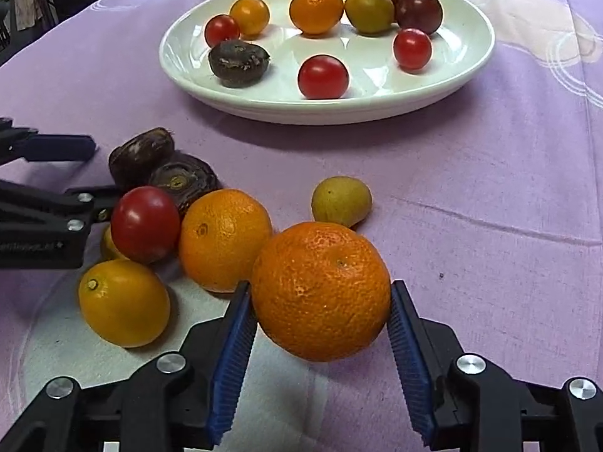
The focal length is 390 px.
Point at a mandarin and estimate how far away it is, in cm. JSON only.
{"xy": [320, 291], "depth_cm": 10.4}
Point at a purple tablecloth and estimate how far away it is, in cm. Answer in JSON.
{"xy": [540, 218], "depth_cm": 17.7}
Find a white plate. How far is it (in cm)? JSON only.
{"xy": [471, 69], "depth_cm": 20.6}
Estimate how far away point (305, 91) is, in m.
0.226
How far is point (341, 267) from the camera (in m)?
0.109
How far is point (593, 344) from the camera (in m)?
0.129
